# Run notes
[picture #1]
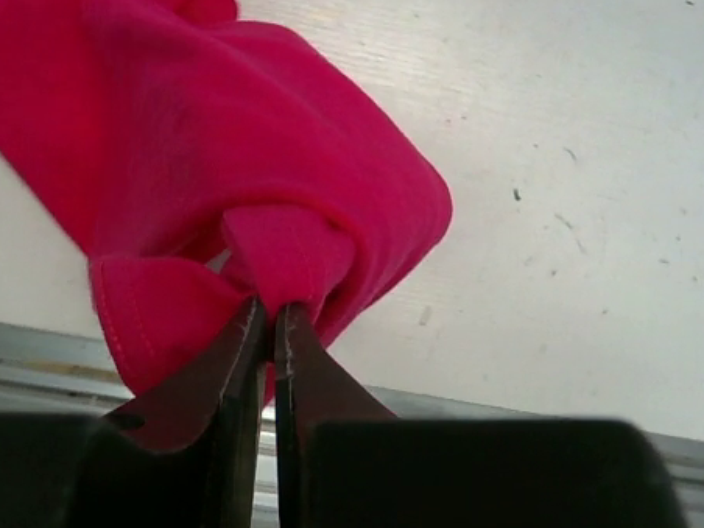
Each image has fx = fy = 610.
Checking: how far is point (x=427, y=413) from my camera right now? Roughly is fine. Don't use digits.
eighteen inches
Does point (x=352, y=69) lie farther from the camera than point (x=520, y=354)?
no
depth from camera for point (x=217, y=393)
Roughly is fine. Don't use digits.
three inches
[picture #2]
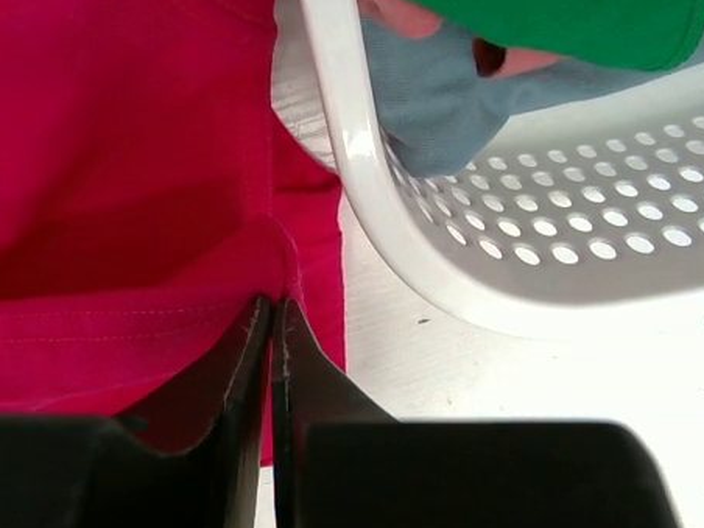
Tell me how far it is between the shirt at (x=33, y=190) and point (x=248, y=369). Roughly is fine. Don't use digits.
five inches
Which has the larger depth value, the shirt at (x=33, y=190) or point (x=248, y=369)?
the shirt at (x=33, y=190)
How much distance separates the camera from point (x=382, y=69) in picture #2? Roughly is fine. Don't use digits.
six inches
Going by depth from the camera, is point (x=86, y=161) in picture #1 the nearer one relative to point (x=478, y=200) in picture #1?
yes
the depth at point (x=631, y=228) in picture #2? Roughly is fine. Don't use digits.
seven inches
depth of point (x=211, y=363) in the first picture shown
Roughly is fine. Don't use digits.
four inches
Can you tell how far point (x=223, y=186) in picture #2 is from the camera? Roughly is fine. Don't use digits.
eight inches
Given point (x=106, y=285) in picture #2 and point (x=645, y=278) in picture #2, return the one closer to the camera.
point (x=645, y=278) in picture #2
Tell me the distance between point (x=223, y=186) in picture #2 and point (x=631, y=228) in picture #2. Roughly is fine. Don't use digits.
five inches
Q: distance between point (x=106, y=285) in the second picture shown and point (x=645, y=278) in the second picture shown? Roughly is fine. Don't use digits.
seven inches
